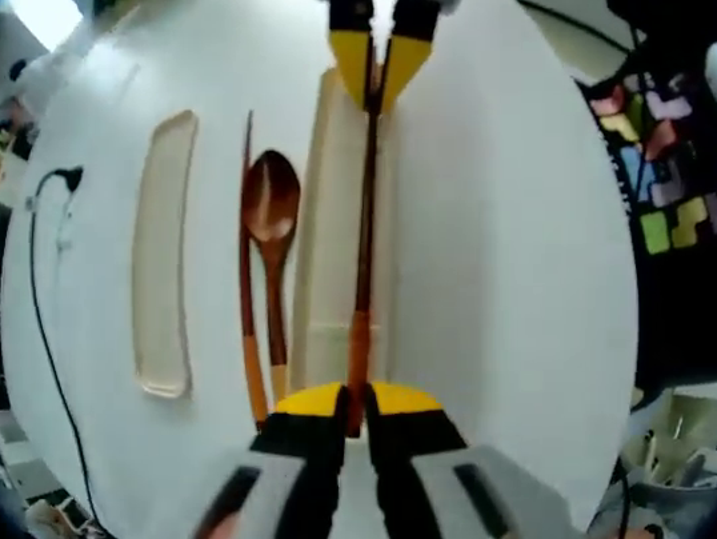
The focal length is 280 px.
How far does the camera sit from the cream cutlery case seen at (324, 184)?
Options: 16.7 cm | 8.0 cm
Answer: 16.7 cm
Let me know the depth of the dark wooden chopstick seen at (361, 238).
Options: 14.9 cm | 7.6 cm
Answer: 14.9 cm
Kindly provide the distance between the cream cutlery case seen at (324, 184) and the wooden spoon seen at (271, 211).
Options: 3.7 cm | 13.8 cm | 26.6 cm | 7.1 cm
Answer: 3.7 cm
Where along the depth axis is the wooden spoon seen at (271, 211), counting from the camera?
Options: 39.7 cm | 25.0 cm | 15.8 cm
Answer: 15.8 cm
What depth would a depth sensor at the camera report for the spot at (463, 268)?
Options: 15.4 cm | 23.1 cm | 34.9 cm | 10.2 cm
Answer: 15.4 cm
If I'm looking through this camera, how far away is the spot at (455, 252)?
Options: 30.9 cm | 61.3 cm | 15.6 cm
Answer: 15.6 cm
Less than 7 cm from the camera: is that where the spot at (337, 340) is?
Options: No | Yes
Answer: No
